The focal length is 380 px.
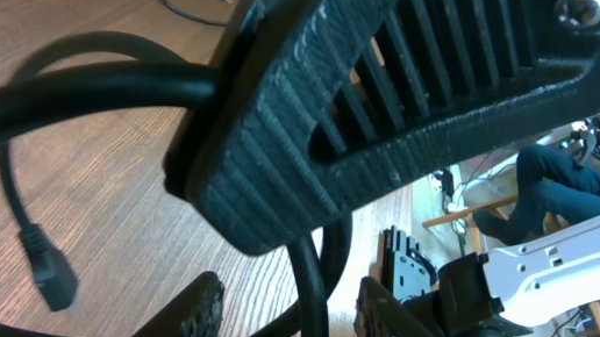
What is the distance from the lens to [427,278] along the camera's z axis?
54.0 centimetres

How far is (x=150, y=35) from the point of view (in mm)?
511

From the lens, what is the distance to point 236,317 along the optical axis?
1.245 ft

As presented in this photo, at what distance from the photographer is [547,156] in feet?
5.14

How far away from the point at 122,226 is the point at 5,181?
0.337ft

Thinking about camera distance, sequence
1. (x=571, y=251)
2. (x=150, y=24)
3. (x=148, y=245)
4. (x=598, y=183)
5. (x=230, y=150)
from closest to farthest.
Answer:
(x=230, y=150)
(x=571, y=251)
(x=148, y=245)
(x=150, y=24)
(x=598, y=183)

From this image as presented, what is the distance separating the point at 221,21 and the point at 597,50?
632mm

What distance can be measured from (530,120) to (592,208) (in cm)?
173.2

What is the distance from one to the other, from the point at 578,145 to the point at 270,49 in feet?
6.57

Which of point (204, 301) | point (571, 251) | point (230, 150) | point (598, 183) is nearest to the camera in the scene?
point (230, 150)

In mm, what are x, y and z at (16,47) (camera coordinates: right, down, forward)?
(-302, -130, 389)

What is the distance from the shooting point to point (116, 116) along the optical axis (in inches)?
16.39

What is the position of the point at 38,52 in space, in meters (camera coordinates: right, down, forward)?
(-0.284, -0.126, 0.398)

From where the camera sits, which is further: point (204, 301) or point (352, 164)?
point (204, 301)

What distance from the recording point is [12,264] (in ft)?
0.97

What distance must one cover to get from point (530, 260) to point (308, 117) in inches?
14.50

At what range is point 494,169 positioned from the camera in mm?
2369

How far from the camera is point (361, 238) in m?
0.54

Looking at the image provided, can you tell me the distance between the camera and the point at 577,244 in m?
0.31

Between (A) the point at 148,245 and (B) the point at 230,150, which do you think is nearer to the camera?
(B) the point at 230,150

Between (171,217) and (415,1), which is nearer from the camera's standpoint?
(415,1)

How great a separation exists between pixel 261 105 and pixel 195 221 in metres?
0.39

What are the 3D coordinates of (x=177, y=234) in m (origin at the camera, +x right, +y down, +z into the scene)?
(-0.127, 0.068, 0.389)
